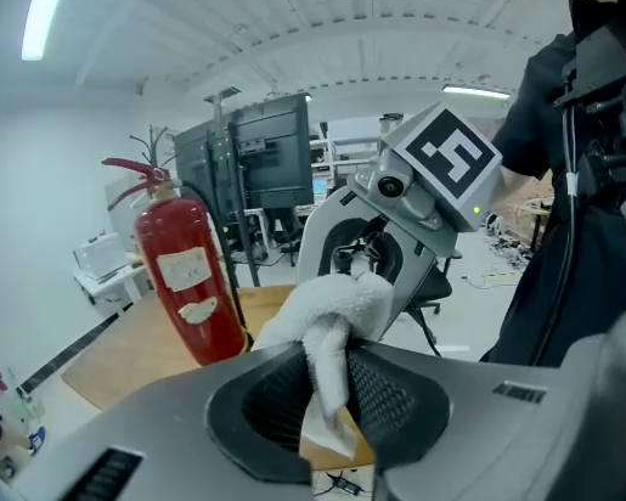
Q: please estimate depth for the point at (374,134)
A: ~3026 millimetres
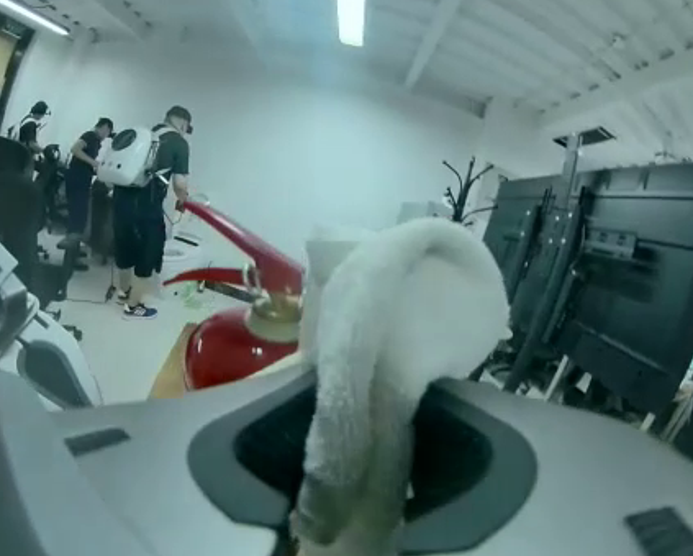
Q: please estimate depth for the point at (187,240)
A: ~2288 millimetres
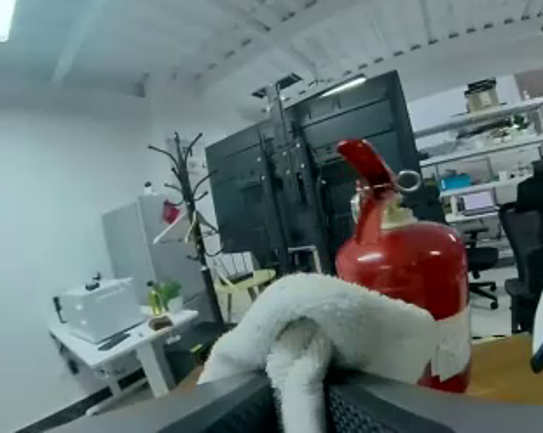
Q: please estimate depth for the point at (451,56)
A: ~2588 millimetres
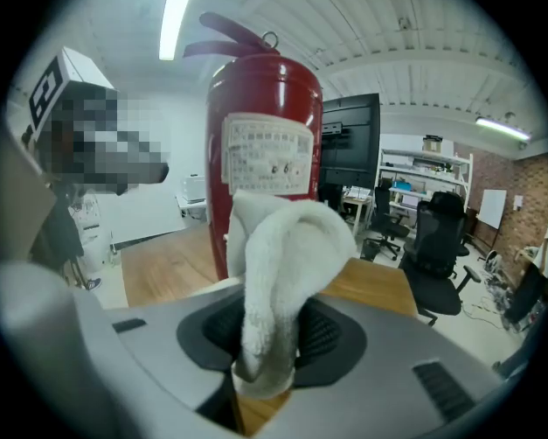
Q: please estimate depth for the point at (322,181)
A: ~946 millimetres
